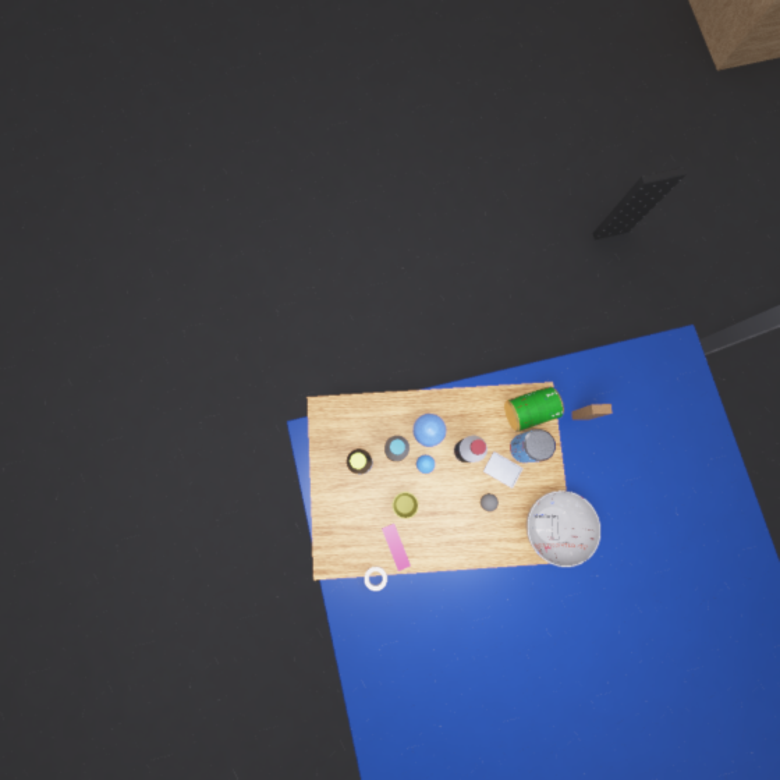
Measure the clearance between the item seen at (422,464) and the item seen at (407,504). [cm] 5.0
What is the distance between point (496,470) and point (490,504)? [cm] 8.6
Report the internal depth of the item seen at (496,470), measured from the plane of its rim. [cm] 0.8
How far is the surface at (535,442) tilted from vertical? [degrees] 89
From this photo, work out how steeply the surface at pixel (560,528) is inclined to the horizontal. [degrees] 0
